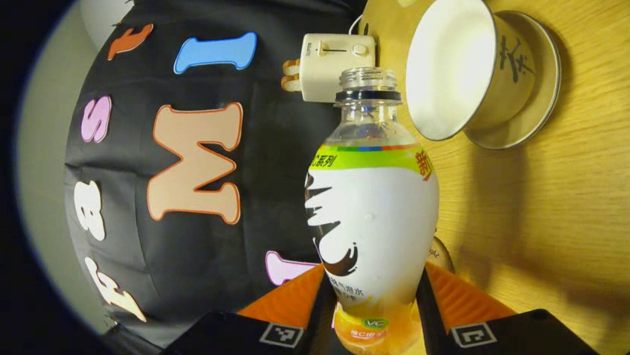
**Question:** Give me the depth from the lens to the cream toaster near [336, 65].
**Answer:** 16.7 inches.

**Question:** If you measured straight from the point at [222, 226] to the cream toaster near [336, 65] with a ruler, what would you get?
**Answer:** 21.4 inches.

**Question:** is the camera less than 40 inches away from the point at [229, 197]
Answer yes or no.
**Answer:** Yes.

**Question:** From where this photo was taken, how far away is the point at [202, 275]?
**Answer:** 25.0 inches.

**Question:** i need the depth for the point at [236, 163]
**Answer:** 25.9 inches.

